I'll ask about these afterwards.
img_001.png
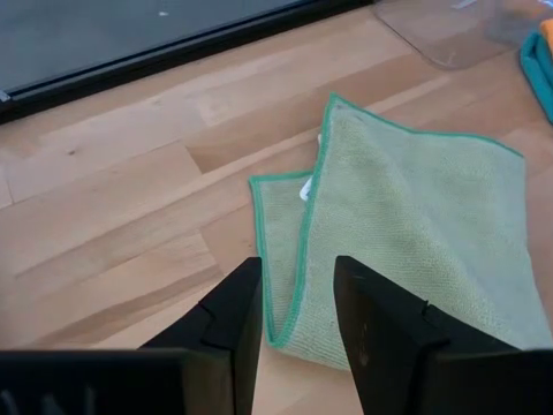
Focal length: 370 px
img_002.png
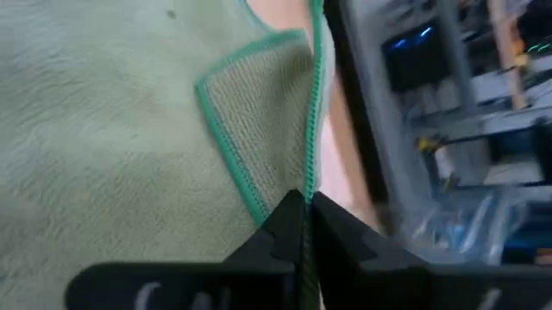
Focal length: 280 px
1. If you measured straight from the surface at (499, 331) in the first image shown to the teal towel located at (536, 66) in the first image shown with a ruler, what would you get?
I get 30.2 cm.
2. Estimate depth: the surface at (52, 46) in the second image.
Roughly 10.7 cm from the viewpoint.
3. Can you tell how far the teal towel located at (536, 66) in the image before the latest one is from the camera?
Looks like 40.4 cm.
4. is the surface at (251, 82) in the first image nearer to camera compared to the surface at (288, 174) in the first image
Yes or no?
No
